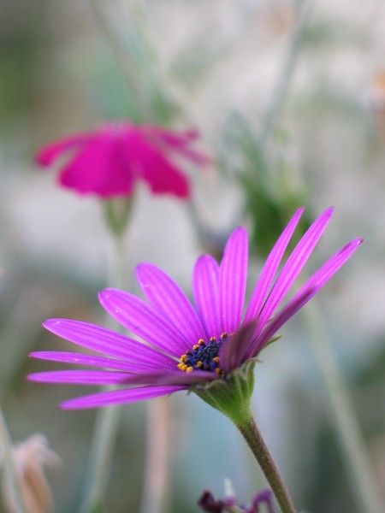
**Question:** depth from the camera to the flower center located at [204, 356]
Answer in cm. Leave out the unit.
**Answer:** 21.0

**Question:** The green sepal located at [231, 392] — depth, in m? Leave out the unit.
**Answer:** 0.184

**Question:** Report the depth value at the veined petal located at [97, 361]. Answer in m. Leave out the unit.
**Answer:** 0.186

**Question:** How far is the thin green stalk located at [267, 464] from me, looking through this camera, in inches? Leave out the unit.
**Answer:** 7.0

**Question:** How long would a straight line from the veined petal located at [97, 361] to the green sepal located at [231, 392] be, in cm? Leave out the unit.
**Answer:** 2.1

